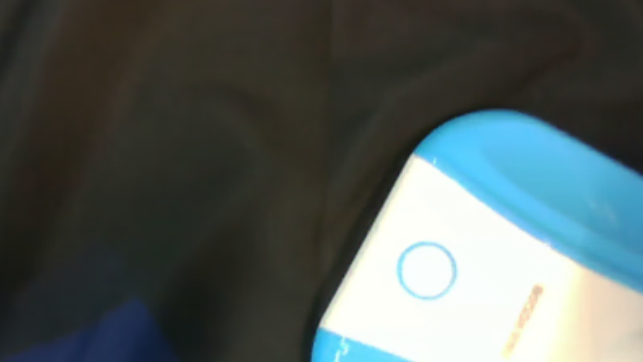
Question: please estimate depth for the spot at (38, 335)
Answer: 31.7 cm

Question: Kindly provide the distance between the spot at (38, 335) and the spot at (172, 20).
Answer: 15.1 cm

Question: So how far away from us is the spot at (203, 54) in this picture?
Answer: 33.3 cm

